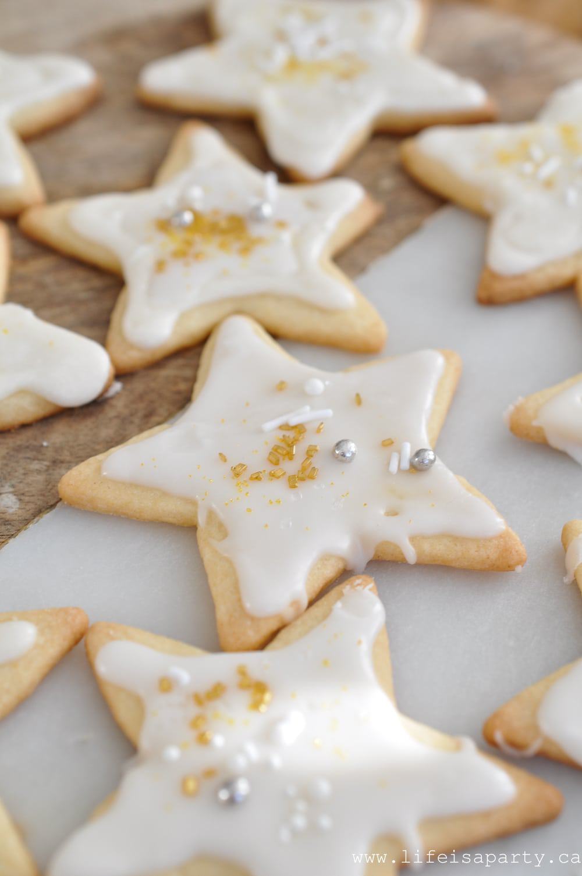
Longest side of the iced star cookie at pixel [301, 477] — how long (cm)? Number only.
7.0
